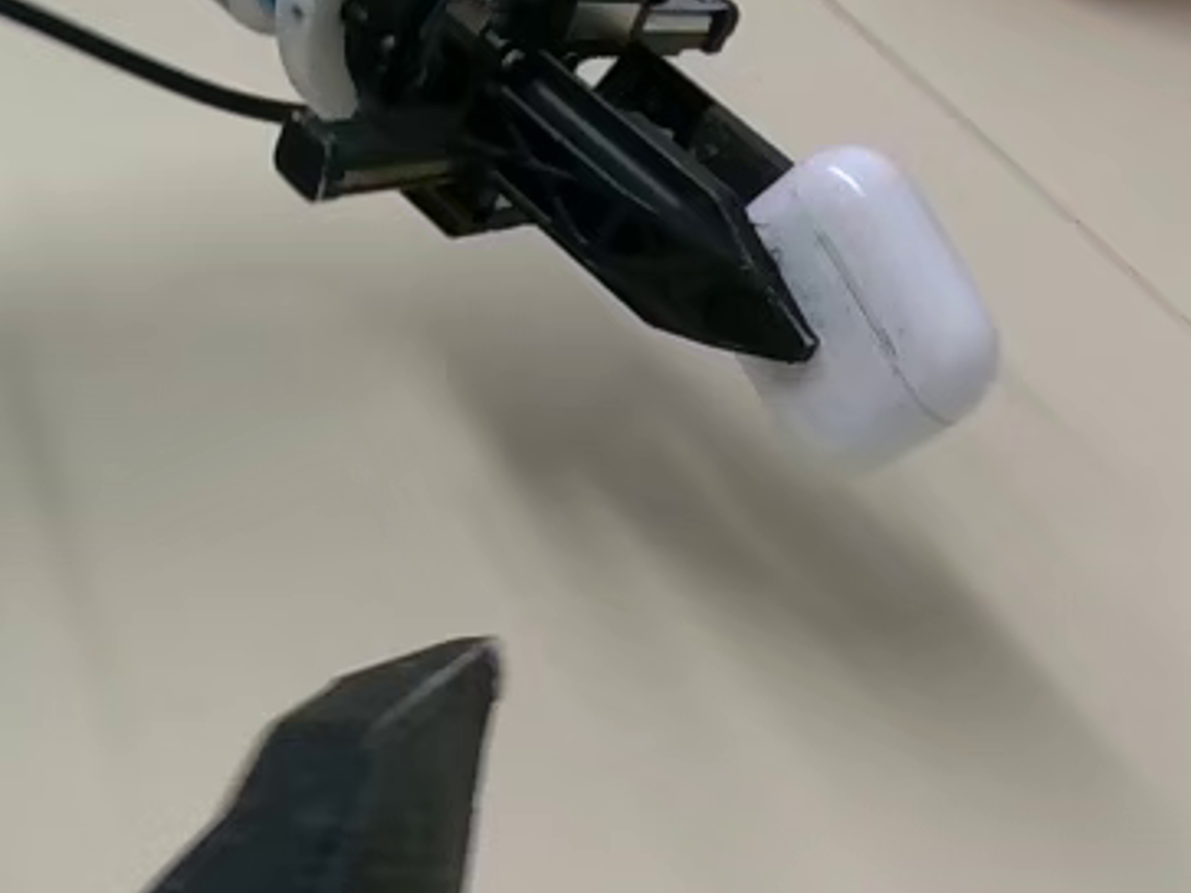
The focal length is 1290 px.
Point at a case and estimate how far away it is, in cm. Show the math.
Position in the image: (867, 310)
Edges: (778, 182), (925, 442)
Apparent size = √((925 - 778)² + (442 - 182)²) = 299 px
Real size ≈ 5.4 cm
Depth = focal length × real size / apparent size = 1290 × 5.4 / 299 = 23.3 cm
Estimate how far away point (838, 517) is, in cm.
32.0
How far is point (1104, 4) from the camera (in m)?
0.53
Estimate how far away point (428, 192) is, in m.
0.26
